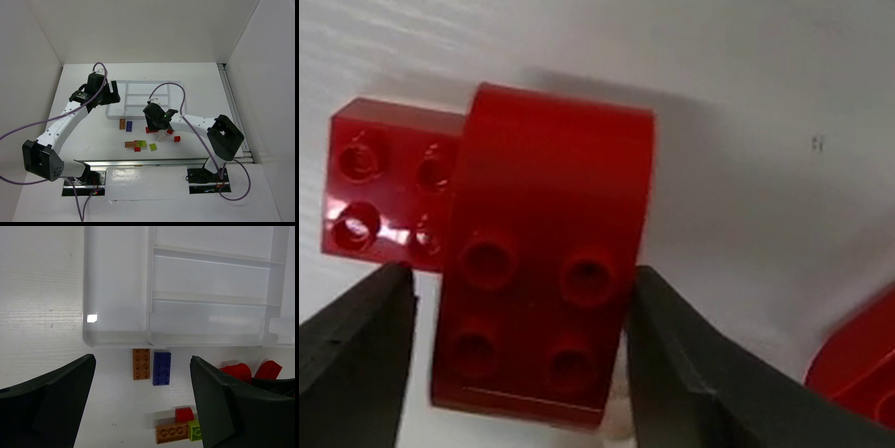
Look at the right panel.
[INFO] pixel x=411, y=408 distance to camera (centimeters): 20.6
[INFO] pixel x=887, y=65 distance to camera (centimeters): 17.4
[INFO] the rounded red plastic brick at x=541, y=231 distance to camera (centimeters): 13.5
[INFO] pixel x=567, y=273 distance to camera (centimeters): 13.6
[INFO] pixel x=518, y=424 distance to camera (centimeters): 20.7
